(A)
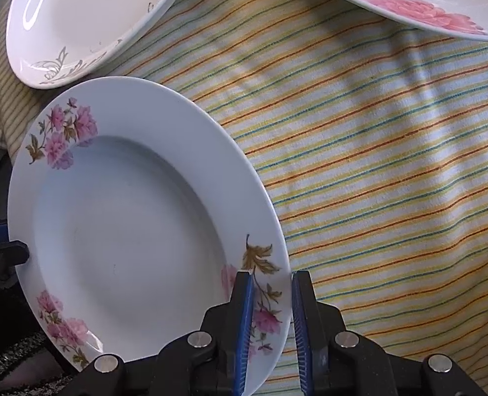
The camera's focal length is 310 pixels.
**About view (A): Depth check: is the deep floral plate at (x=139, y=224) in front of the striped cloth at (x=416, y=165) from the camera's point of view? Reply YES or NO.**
NO

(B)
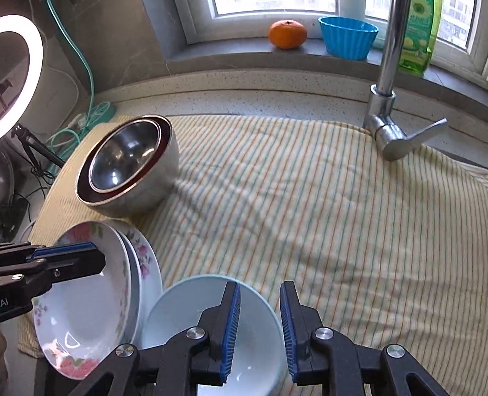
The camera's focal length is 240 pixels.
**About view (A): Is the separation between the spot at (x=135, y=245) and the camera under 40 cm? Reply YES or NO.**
YES

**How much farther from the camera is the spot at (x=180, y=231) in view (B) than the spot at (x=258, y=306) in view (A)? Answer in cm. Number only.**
14.0

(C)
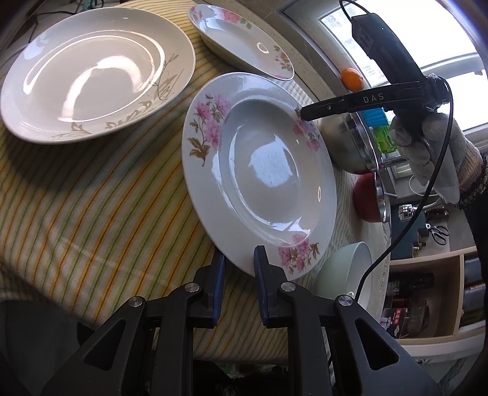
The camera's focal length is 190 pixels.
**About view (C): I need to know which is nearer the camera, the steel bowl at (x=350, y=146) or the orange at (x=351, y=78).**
steel bowl

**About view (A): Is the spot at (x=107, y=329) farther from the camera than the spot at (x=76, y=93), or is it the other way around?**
spot at (x=107, y=329)

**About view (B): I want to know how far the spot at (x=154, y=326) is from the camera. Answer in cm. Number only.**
15.7

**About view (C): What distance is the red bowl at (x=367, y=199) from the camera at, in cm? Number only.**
29.4

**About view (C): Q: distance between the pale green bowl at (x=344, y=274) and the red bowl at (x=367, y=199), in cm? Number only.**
20.9

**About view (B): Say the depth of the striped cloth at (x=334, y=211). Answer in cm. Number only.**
24.2

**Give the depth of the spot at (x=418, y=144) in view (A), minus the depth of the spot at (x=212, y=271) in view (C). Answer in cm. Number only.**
2.2

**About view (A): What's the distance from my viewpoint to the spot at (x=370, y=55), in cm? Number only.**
11.2

